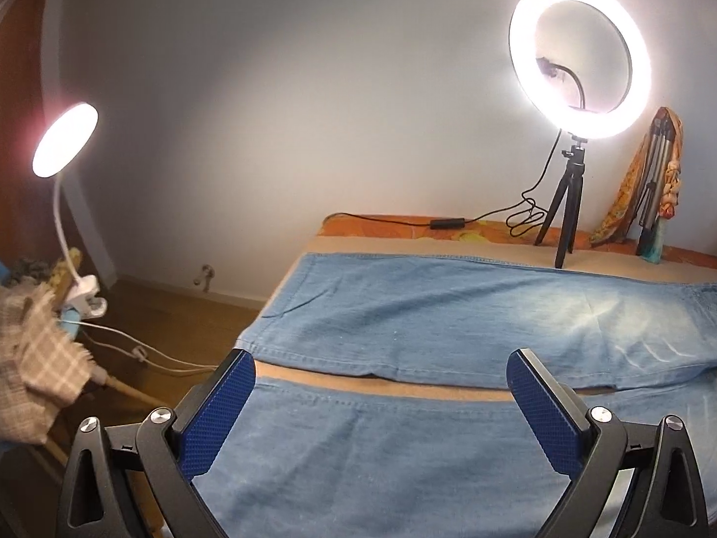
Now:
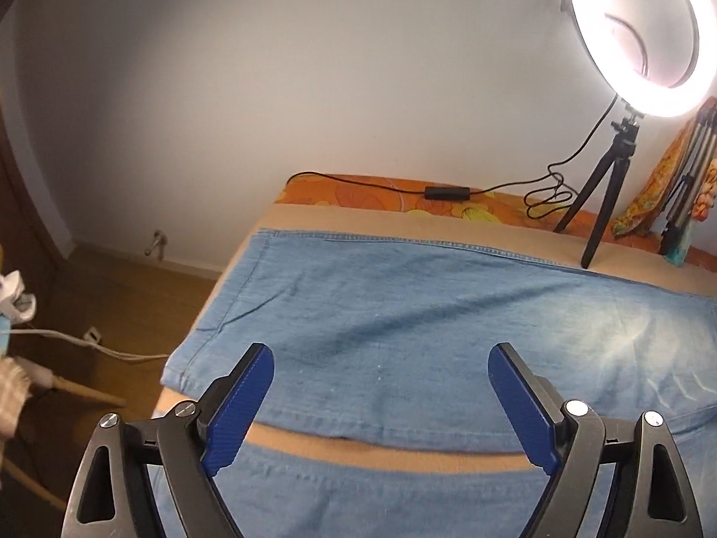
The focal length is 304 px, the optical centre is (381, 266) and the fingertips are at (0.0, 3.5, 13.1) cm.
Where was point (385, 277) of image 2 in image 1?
[400, 280]
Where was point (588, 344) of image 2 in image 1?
[557, 319]
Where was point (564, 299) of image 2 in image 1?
[537, 290]
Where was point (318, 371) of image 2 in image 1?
[353, 337]
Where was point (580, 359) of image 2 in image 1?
[550, 329]
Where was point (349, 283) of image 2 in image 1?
[374, 284]
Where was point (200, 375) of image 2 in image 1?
[267, 342]
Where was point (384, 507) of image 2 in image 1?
[397, 421]
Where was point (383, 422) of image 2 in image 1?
[397, 365]
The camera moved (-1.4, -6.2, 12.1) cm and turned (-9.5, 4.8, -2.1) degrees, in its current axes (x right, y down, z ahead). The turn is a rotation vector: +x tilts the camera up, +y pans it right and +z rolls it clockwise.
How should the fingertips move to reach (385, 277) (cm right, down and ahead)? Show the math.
Same point in image 1: (400, 280)
Lens distortion: small
Corrected for the turn = (400, 280) rotated by (9.5, -4.8, 2.1) degrees = (375, 230)
Disparity in y = 230 - 277 = -47 px
Pixels from centre = 230 - 266 = -36 px
Depth = (focal length · move down - pixels from centre · move ahead) / disparity = (304 · (-6.2) - (-36) · 12.1) / (-47) = (-1884.8 - (-435.6)) / (-47) = -1449.2 / (-47) = 30.8 cm
Right of the camera = (x - centre x) · depth / focal length = (385 - 381) · 30.8 / 304 = 0.4 cm
Down from the camera = (y - centre y) · depth / focal length = (277 - 266) · 30.8 / 304 = 1.1 cm
From the fingertips = (right, down, depth) - fingertips = (0.4, 1.1, 30.8) - (0.0, 3.5, 13.1) = (0.4, -2.4, 17.7) cm
Between the fingers? no
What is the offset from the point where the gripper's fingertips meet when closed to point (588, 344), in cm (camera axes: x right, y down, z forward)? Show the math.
Same point in image 1: (557, 319)
Lens distortion: too large to triangulate
Estimated depth ≈ 25.1 cm
Right of the camera ≈ 21.2 cm
Down from the camera ≈ 8.1 cm
From the fingertips = (right, down, depth) - fingertips = (21.2, 8.1, 25.1) - (0.0, 3.5, 13.1) = (21.2, 4.6, 12.0) cm
Between the fingers? no
